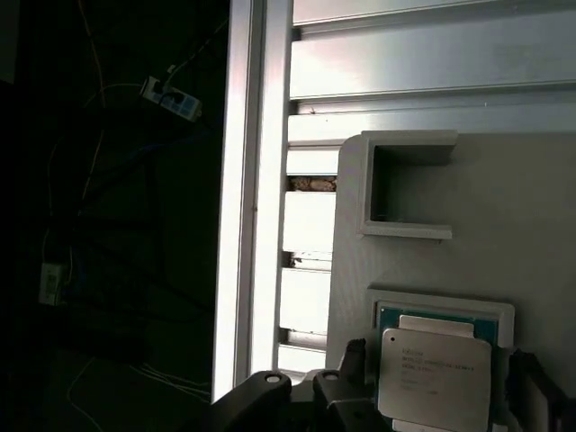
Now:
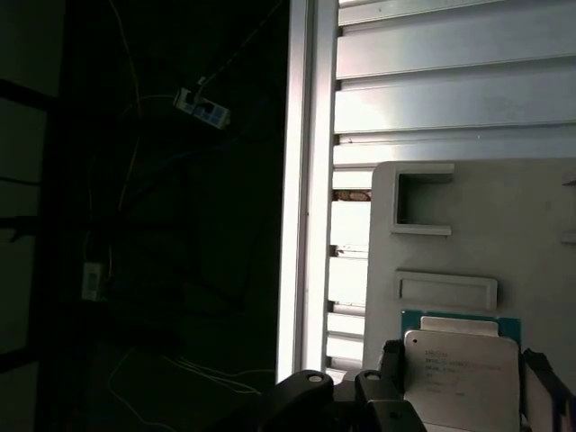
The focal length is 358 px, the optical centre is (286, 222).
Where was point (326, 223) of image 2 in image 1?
[278, 221]
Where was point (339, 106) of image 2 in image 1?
[297, 62]
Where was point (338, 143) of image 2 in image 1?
[296, 113]
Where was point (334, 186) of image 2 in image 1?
[289, 171]
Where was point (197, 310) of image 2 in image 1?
[164, 315]
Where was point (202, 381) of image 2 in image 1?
[169, 390]
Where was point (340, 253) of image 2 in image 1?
[297, 262]
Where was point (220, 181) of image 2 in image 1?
[189, 177]
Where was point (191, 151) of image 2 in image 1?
[159, 144]
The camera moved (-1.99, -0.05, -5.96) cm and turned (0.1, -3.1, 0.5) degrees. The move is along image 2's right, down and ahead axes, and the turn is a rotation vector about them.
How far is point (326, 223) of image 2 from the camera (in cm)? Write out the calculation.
Match in image 1: (278, 221)
Lens distortion: small
With the camera's turn undone = (278, 221) rotated by (-0.1, 3.1, -0.5) degrees = (297, 222)
Shift in x = 297 - 326 = -29 px
Pixels from centre = 297 - 286 = 11 px
Depth = (focal length × move right - pixels from centre × move ahead) / shift = (358 × (-1.99) - 11 × (-5.96)) / (-29) = (-712.42 - (-65.56)) / (-29) = -646.86 / (-29) = 22.3 cm
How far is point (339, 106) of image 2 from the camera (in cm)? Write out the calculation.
Match in image 1: (297, 62)
Lens distortion: small
With the camera's turn undone = (297, 62) rotated by (-0.1, 3.1, -0.5) degrees = (315, 62)
Shift in y = 62 - 106 = -44 px
Pixels from centre = 62 - 222 = -160 px
Depth = (focal length × move down - pixels from centre × move ahead) / shift = (358 × (-0.05) - (-160) × (-5.96)) / (-44) = (-17.9 - 953.6) / (-44) = -971.5 / (-44) = 22.1 cm
